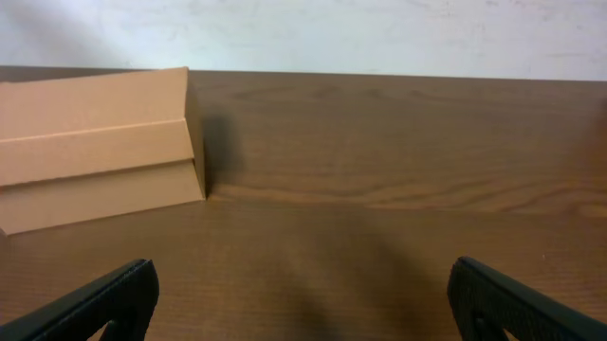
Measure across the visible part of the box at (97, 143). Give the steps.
Actual size ~ 15.4 cm
Endpoints: (92, 76), (104, 216)
Size in pixels = sqrt((104 - 92)**2 + (216 - 76)**2) = 141 px
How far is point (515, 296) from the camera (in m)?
0.068
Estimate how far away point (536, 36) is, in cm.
53.6
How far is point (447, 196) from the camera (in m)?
0.340
